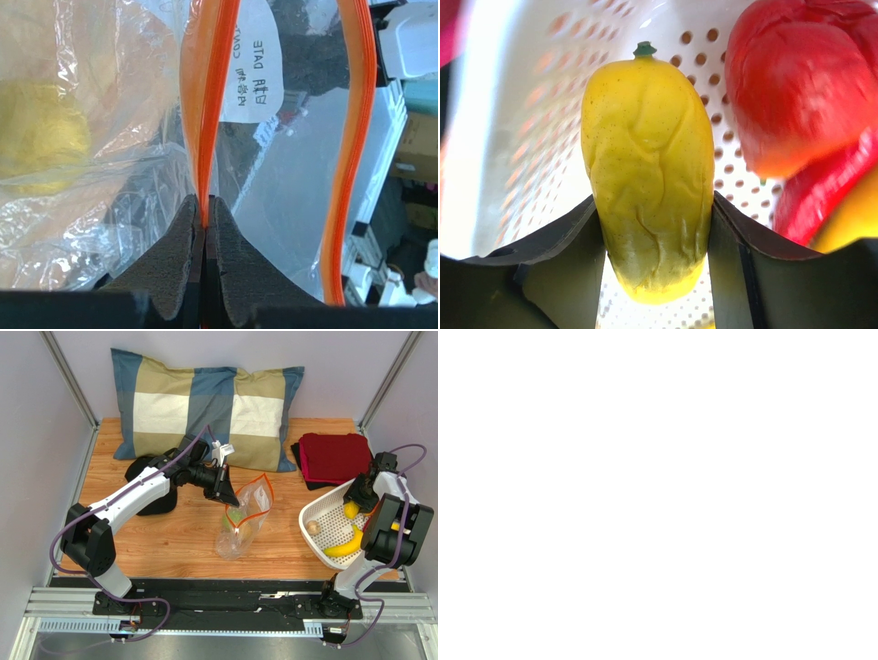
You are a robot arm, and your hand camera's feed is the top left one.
Assess if the zip-top bag at x=66, y=16 is at a larger distance from the camera than point x=386, y=28. -> no
Is point x=207, y=274 more than 20 centimetres from where the picture was taken? -> no
Looking at this photo, is point x=416, y=317 or point x=174, y=240 farther from where the picture was taken? -> point x=174, y=240
How far into the scene is point x=42, y=228, counting from the camera? -> approximately 33.6 centimetres
